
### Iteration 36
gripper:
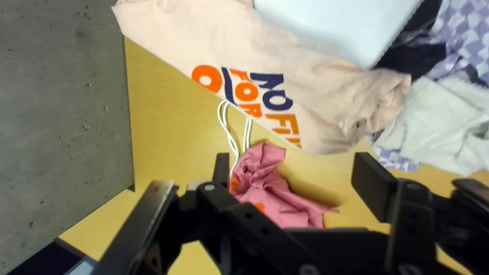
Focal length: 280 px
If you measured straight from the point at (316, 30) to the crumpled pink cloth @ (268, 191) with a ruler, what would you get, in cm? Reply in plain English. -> Taking depth into account, the point at (316, 30) and the crumpled pink cloth @ (268, 191) are 35.1 cm apart.

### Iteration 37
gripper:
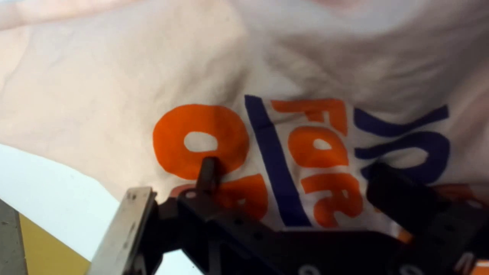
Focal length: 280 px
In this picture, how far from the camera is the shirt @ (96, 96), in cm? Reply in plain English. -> From the viewpoint of this photo, the shirt @ (96, 96) is 16.4 cm away.
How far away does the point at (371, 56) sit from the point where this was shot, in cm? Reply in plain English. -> The distance from the camera to the point at (371, 56) is 12.7 cm.
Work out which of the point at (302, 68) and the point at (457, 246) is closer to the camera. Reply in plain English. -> Between the point at (457, 246) and the point at (302, 68), the nearer to the camera turns out to be the point at (457, 246).
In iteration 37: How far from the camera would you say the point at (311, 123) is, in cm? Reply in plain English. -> From where the picture was taken, the point at (311, 123) is about 14.3 cm away.
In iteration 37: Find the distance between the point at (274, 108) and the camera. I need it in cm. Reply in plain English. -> The image puts the point at (274, 108) at a depth of 14.6 cm.
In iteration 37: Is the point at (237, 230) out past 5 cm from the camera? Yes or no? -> yes
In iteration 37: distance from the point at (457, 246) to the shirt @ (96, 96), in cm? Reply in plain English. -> Measured point to point, the point at (457, 246) and the shirt @ (96, 96) are 17.9 cm apart.
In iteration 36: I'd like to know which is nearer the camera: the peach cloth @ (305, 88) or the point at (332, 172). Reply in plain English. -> Between the peach cloth @ (305, 88) and the point at (332, 172), the one that comes first in depth is the peach cloth @ (305, 88).
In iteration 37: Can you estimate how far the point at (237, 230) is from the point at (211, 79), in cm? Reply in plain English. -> The distance separating the point at (211, 79) and the point at (237, 230) is roughly 8.5 cm.
